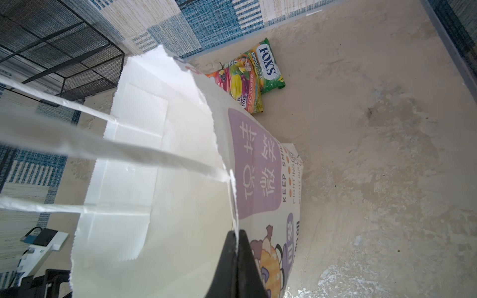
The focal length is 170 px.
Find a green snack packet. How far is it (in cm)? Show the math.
Location: (265, 67)
Edge pixels: (254, 46), (275, 87)
Size in the image = sqrt((275 - 254)^2 + (87 - 46)^2) = 46 px
Physical size: about 11.8 cm
Distance from the camera = focal length * physical size / size in the image = 170 * 11.8 / 46 = 43.6 cm
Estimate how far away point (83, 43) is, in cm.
52.0
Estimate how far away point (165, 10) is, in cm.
46.7
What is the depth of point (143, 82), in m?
0.158
